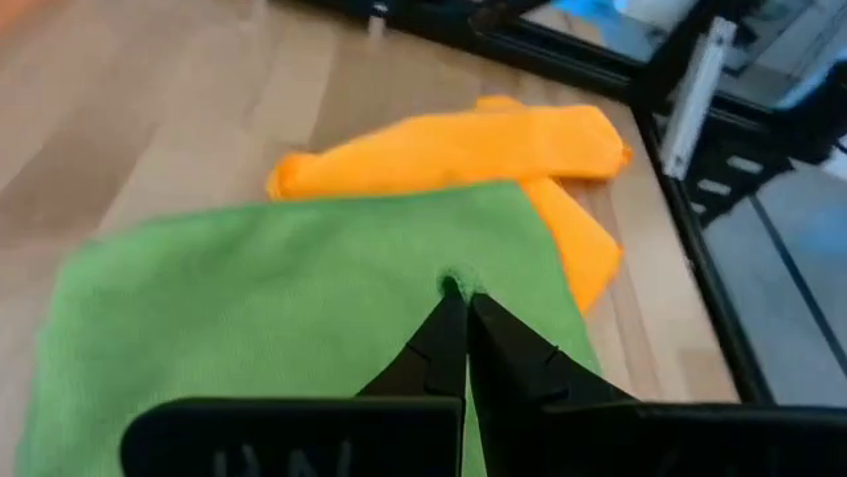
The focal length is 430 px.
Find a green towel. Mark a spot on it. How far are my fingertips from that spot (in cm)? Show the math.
Where the fingertips would meet: at (466, 318), depth ≈ 11.0 cm
Green towel: at (260, 300), depth ≈ 22.4 cm
Ahead = object depth − fingertip depth = 22.4 − 11.0 = 11.4 cm
Right of the fingertips ≈ -9.8 cm
Down from the fingertips ≈ 1.1 cm
Straight-line distance = √(ahead² + right² + down²) = √(11.4² + (-9.8)² + 1.1²) = 15.1 cm
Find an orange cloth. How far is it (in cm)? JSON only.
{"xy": [527, 145], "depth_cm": 31.3}
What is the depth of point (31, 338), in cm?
19.0
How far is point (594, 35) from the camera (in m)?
0.570
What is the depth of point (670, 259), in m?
0.365
